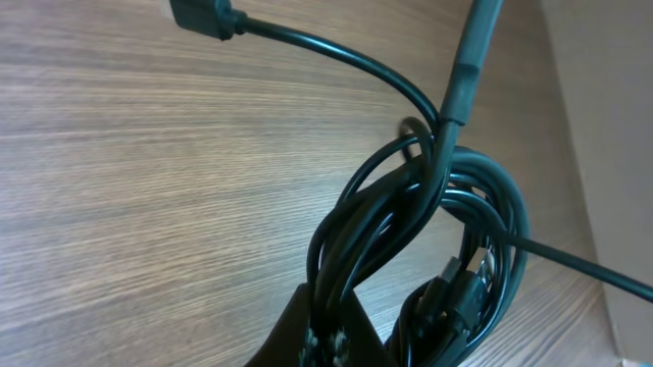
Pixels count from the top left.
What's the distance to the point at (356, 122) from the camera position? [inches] 13.8
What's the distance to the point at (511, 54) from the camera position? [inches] 23.3
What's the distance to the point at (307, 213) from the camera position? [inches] 11.9
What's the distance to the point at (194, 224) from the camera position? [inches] 9.6
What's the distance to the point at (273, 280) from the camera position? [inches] 10.8
